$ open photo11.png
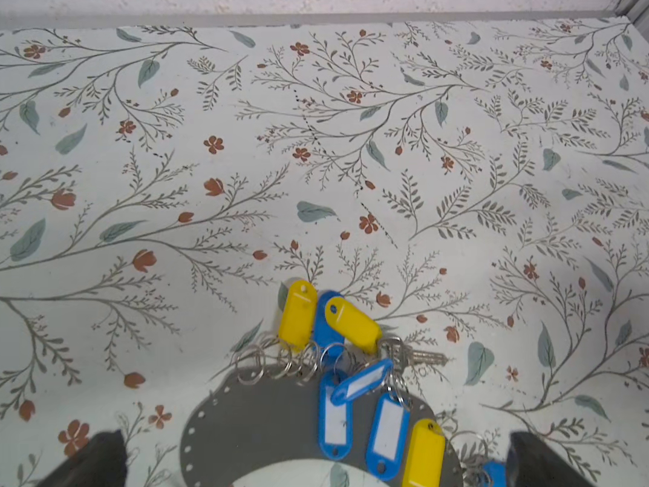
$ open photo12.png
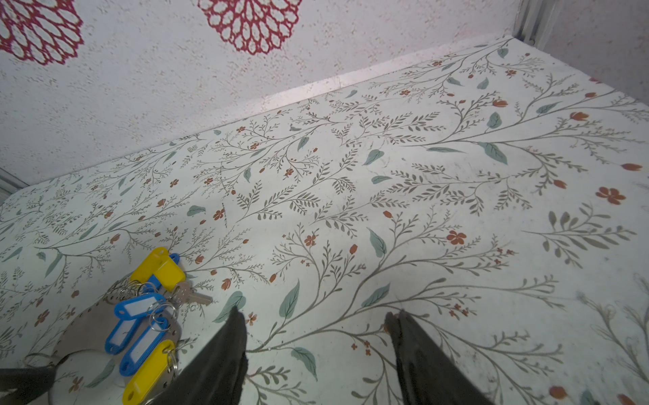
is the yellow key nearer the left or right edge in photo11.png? Right
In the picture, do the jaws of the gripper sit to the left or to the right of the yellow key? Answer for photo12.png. Right
